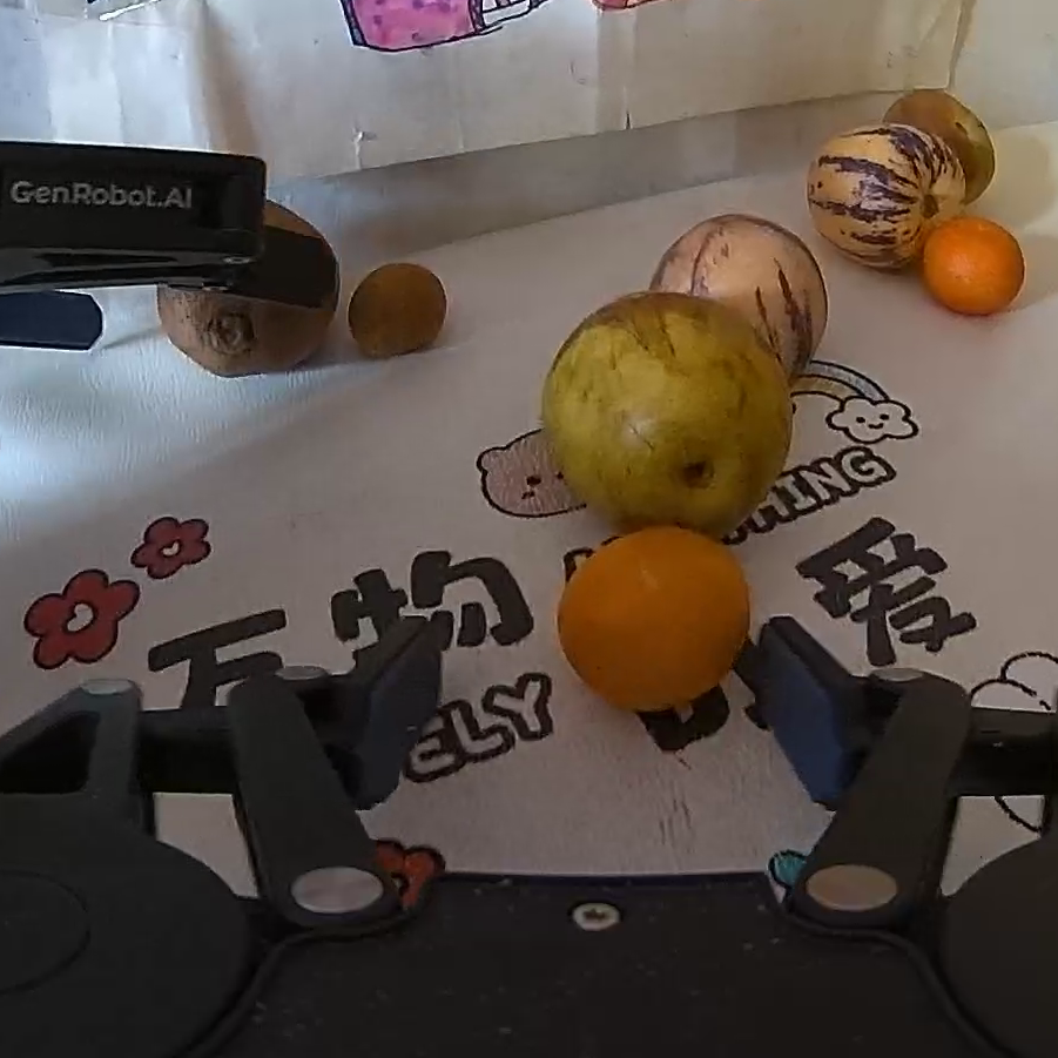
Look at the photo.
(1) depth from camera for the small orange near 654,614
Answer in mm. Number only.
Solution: 150
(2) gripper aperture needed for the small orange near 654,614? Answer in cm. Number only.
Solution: 3.5
